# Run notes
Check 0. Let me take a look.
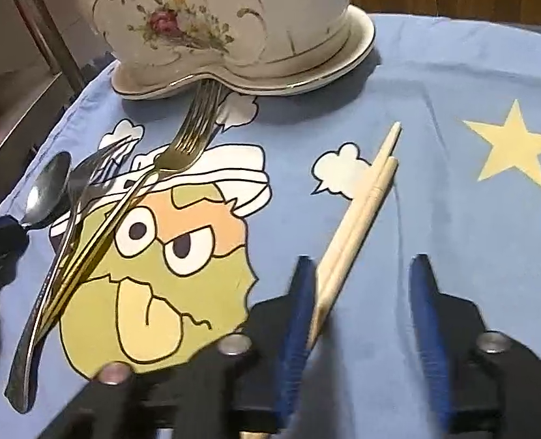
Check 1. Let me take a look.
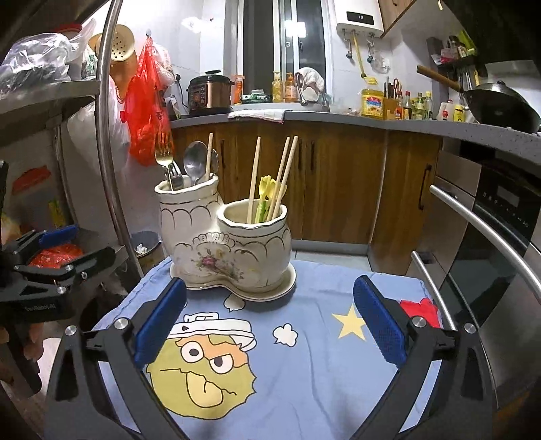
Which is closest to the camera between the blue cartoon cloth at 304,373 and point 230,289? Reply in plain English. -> The blue cartoon cloth at 304,373 is closer.
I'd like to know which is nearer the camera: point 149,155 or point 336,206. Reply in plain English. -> Point 149,155, it seems.
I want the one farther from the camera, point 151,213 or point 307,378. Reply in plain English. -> It's point 151,213.
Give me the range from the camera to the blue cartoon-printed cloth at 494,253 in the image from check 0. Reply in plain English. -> It's about 13.8 cm away.
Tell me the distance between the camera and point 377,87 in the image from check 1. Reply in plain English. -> Somewhere near 105.4 cm.
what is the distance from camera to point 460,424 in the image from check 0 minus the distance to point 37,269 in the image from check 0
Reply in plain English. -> -14.4 cm, approximately.
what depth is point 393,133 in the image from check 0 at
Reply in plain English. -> Close to 18.4 cm.
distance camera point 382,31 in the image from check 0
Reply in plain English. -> I'd estimate 23.5 cm.
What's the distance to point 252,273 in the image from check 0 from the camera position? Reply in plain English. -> I'd say 16.8 cm.
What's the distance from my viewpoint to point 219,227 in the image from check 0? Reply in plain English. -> 18.9 cm or so.
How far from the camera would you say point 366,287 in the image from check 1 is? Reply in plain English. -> I'd estimate 9.5 cm.
